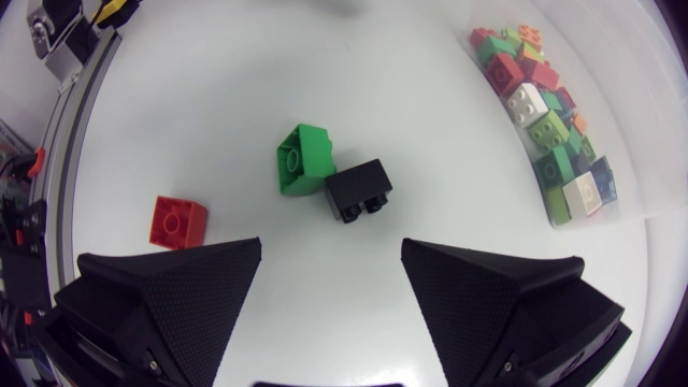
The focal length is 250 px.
Along the viewing direction, how far away is the point at (477, 41)?
[A] 11.8 cm
[B] 19.1 cm
=> B
What is the distance between the camera and the point at (346, 246)?
[A] 7.2 cm
[B] 14.7 cm
[C] 30.1 cm
=> B
Tell me how far into the scene the point at (242, 238) sits, measured from the camera.
[A] 6.3 cm
[B] 9.6 cm
[C] 14.6 cm
[D] 4.1 cm
=> C
the camera and the point at (278, 183) more than 6 cm apart?
[A] No
[B] Yes
=> B
Compute the depth of the point at (292, 153) in camera coordinates.
[A] 25.8 cm
[B] 14.3 cm
=> B
Need depth of the point at (464, 213) from the camera.
[A] 33.4 cm
[B] 152.6 cm
[C] 71.4 cm
[D] 15.6 cm
=> D
How far are the point at (278, 183) and the point at (242, 238) from each other?
[A] 2.6 cm
[B] 7.1 cm
[C] 4.3 cm
[D] 11.6 cm
=> C
How far back from the lens is the point at (216, 329)?
[A] 6.9 cm
[B] 4.4 cm
=> A
